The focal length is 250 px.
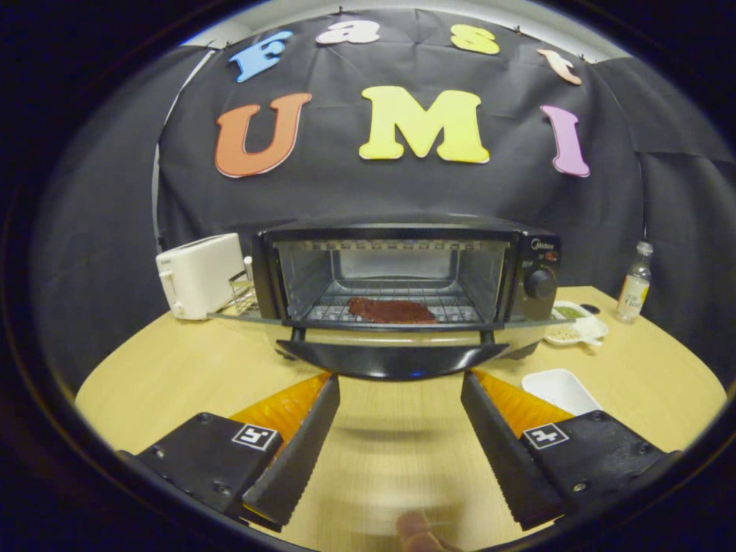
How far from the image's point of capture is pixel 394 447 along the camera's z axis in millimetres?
170

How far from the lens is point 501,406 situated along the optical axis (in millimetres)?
87

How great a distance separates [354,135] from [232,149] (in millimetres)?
375

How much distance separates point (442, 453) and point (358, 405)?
109 millimetres

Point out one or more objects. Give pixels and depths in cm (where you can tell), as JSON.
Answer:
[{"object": "wooden table", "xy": [158, 376]}, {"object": "meat", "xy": [392, 310], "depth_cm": 30.8}, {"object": "toaster oven", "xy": [403, 280], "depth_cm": 44.3}]

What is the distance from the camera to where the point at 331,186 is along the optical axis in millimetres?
587

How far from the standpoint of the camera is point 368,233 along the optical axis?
0.236 meters

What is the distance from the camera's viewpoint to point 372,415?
21.4 centimetres

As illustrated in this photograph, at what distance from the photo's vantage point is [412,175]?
1.859 ft

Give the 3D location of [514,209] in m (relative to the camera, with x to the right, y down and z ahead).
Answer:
(0.385, -0.210, 0.556)

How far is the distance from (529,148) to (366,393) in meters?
0.771

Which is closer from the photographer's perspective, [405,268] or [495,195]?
[405,268]

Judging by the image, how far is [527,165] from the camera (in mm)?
512

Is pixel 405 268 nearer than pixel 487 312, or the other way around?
pixel 487 312

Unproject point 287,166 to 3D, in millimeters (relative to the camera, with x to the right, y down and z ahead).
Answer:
(-224, -332, 575)

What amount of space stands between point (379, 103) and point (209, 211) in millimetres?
604

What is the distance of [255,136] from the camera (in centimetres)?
54.8

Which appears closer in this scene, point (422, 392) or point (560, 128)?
point (422, 392)
